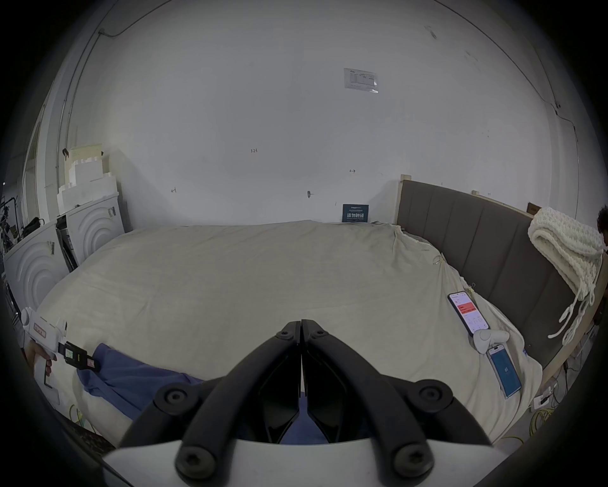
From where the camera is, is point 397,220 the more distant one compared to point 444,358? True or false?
true
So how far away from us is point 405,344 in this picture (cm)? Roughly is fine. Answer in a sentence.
The image puts point 405,344 at a depth of 32 centimetres.
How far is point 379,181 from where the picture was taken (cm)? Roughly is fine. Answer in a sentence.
The camera is separated from point 379,181 by 107 centimetres.
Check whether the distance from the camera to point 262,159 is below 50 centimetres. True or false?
false
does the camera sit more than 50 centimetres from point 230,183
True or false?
true
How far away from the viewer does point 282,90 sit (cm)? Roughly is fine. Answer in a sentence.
Measured from the camera, point 282,90 is 83 centimetres away.
